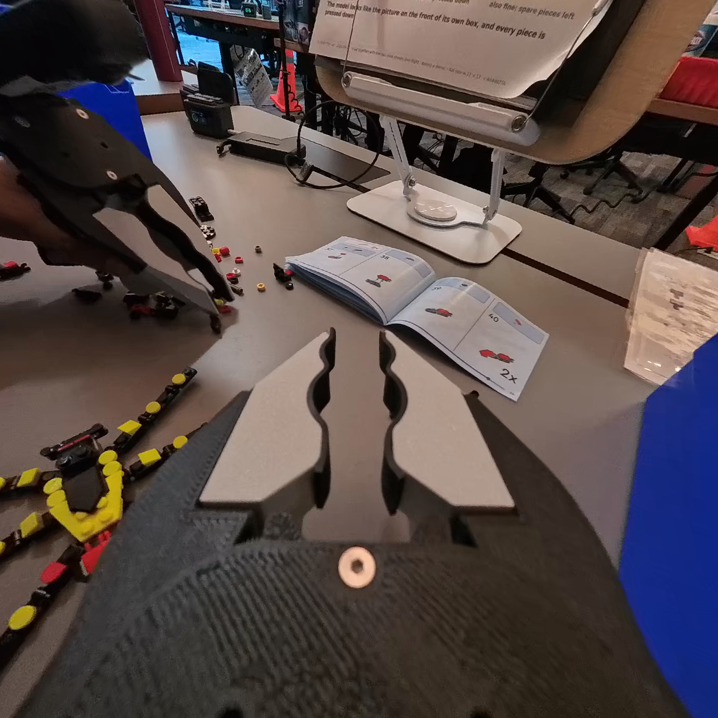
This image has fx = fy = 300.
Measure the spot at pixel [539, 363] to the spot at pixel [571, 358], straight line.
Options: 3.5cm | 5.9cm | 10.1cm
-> 3.5cm
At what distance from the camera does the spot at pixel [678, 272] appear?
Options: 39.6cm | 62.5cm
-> 39.6cm
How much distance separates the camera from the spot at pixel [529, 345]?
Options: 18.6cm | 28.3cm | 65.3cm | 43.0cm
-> 28.3cm
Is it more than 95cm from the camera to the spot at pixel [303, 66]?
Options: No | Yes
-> Yes
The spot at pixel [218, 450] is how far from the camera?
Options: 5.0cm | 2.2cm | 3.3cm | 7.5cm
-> 7.5cm
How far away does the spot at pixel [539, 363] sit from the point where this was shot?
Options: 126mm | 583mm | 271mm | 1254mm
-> 271mm
